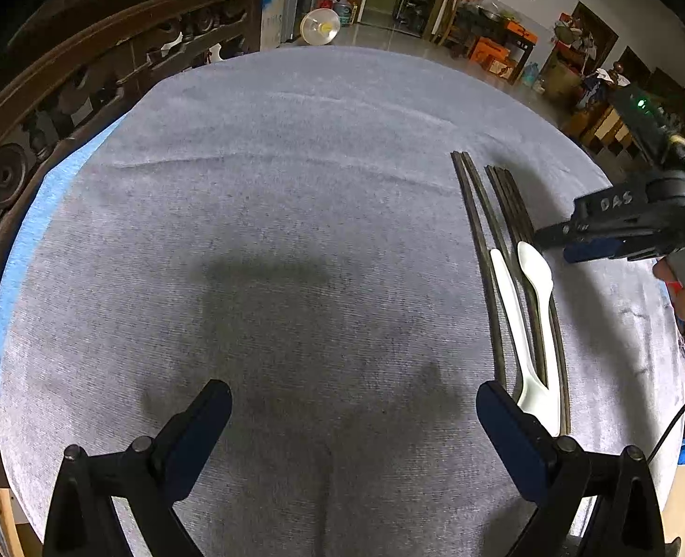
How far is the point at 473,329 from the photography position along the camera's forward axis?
6.01 inches

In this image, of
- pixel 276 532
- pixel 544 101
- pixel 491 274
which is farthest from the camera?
pixel 544 101

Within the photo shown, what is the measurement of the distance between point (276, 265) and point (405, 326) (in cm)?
7.5

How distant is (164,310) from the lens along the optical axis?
12.9cm

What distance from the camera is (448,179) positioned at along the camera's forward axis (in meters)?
0.214

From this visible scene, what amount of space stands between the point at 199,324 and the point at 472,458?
15.6cm

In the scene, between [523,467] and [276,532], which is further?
[276,532]

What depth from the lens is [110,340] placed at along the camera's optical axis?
0.115 meters

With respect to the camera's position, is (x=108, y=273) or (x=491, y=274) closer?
(x=108, y=273)

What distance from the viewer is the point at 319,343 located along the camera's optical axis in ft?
0.445

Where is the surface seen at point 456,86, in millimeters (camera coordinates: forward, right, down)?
(350, 173, -304)

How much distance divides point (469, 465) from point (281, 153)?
233 mm

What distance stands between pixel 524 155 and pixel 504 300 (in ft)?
0.767

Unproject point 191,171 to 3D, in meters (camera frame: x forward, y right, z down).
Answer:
(0.177, -0.108, -0.079)

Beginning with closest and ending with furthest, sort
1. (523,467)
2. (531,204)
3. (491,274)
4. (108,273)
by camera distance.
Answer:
(523,467) → (108,273) → (491,274) → (531,204)

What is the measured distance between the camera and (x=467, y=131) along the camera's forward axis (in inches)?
10.55

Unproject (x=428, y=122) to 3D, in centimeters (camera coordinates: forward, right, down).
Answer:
(25.8, 8.7, -16.4)

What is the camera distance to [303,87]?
10.17 inches

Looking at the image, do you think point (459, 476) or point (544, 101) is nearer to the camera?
point (459, 476)

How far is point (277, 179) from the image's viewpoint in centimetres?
18.3

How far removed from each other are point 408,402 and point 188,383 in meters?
0.107

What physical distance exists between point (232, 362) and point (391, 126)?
234mm

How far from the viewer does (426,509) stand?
102mm
